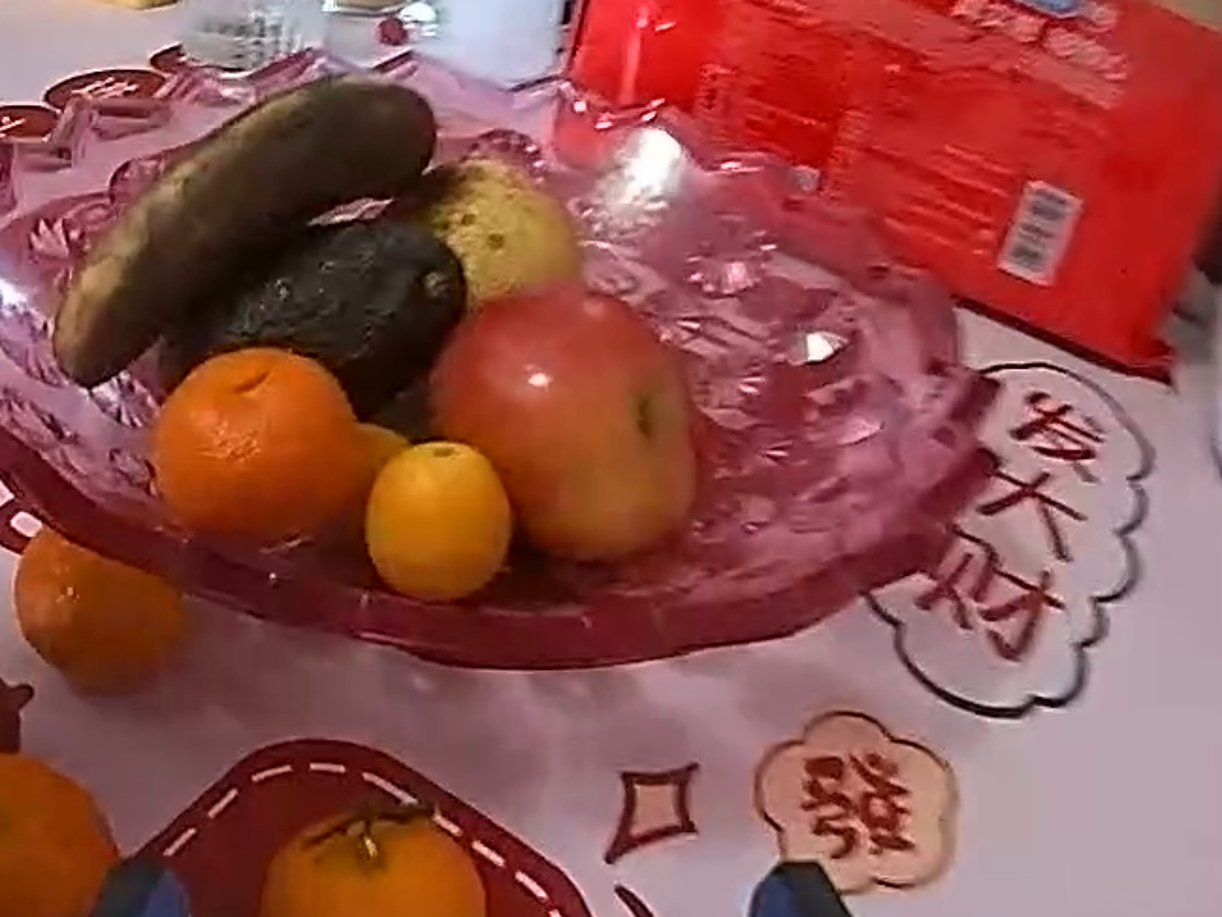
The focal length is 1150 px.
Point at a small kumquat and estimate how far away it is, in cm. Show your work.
Location: (437, 520)
Opposite edges: (364, 522), (513, 522)
Size in the image = 513 - 364 = 149 px
Physical size ≈ 3.2 cm
Distance = focal length · physical size / size in the image = 1150 · 3.2 / 149 = 24.7 cm
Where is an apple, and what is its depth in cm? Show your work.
Location: (584, 413)
Opposite edges: (485, 307), (674, 536)
Size in the image = √((674 - 485)² + (536 - 307)²) = 297 px
Physical size ≈ 7.0 cm
Distance = focal length · physical size / size in the image = 1150 · 7.0 / 297 = 27.1 cm
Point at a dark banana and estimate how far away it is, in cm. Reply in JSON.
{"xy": [238, 209], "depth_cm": 25.1}
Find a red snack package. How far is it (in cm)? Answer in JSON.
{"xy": [916, 113], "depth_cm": 40.8}
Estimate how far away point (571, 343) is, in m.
0.26
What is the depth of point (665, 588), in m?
0.27
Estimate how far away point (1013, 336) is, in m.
0.44
